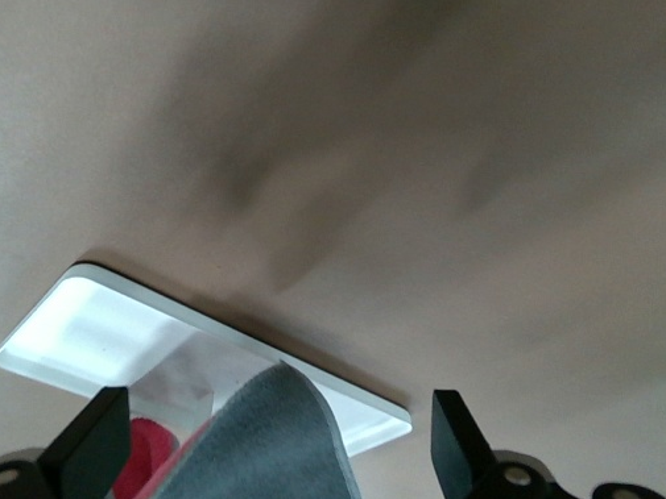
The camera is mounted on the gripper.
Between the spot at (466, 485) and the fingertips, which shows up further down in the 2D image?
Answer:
the spot at (466, 485)
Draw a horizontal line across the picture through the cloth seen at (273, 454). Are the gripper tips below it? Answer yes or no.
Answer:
no
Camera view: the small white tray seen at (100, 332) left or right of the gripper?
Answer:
left
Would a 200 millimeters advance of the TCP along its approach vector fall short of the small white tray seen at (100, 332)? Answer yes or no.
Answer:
no
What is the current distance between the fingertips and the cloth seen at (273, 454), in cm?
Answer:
8.4 centimeters
